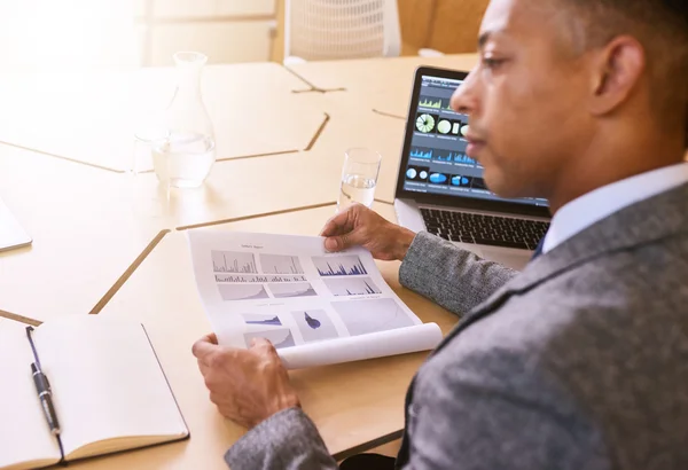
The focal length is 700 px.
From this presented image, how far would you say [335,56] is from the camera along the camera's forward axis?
2.83 meters

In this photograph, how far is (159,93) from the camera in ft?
6.12

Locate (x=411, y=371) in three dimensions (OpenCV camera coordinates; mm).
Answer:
(100, 204, 1044)

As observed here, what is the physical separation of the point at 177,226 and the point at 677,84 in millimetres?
905

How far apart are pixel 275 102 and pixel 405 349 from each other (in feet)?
3.67

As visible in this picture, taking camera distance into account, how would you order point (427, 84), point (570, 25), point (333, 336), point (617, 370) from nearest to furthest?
point (617, 370), point (570, 25), point (333, 336), point (427, 84)

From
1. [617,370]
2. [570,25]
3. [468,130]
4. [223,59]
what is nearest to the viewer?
[617,370]

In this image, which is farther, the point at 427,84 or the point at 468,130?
the point at 427,84

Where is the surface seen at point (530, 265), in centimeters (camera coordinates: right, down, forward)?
(20, 3, 74)

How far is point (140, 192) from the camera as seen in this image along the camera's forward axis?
1.42m

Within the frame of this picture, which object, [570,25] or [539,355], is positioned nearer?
[539,355]

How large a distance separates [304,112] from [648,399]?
149 cm

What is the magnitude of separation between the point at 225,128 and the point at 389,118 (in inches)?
19.1

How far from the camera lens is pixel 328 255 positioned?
4.09 ft

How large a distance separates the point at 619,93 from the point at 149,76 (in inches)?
60.4

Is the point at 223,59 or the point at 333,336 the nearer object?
the point at 333,336

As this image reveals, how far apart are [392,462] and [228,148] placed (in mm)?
959

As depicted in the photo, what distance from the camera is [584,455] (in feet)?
1.86

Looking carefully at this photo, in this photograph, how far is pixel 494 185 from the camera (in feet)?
2.80

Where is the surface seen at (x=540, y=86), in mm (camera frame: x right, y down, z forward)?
(214, -161, 761)

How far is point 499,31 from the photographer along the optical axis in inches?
30.8

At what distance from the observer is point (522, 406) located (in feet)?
1.96

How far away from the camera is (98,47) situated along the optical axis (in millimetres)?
2357
